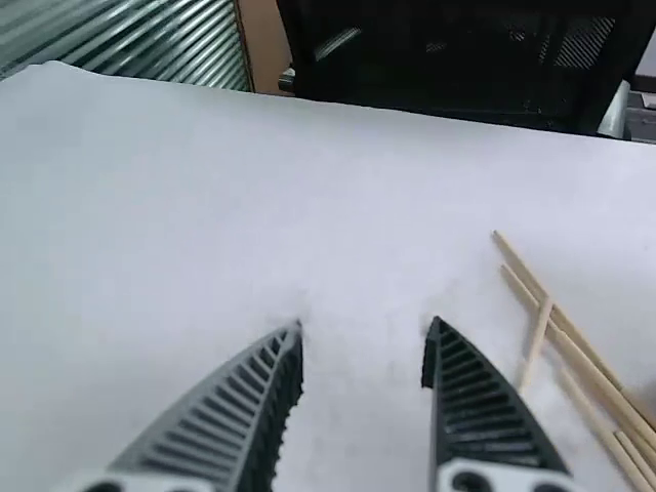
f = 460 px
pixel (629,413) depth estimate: 9.0 inches
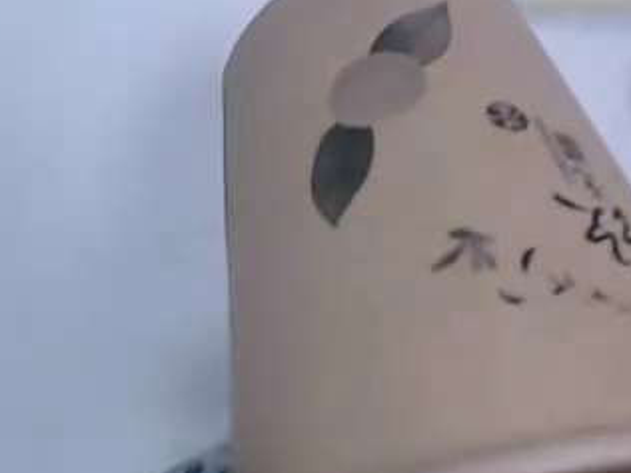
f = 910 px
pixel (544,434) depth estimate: 3.7 inches
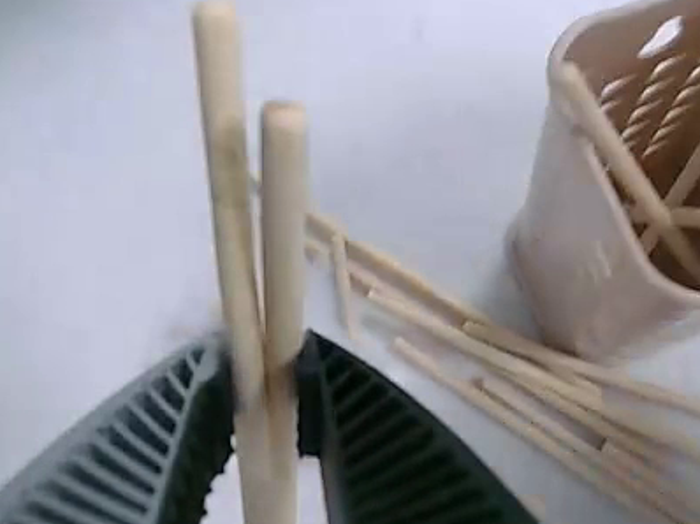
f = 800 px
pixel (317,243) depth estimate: 13.1 inches
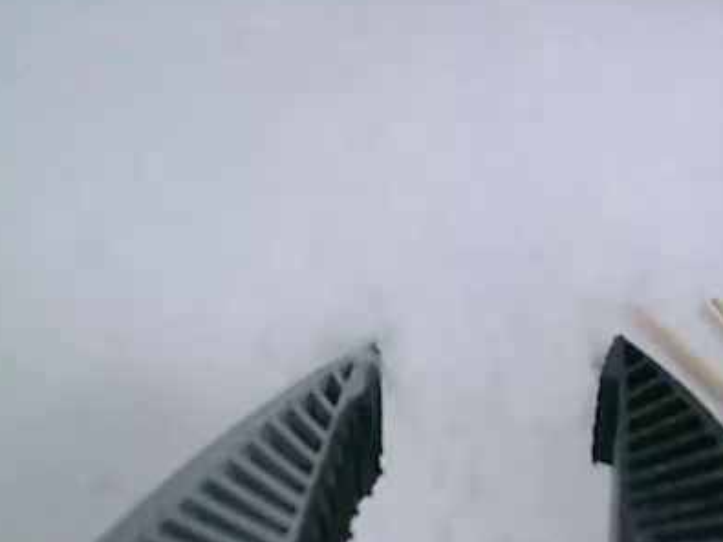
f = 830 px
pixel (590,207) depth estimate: 10.4 inches
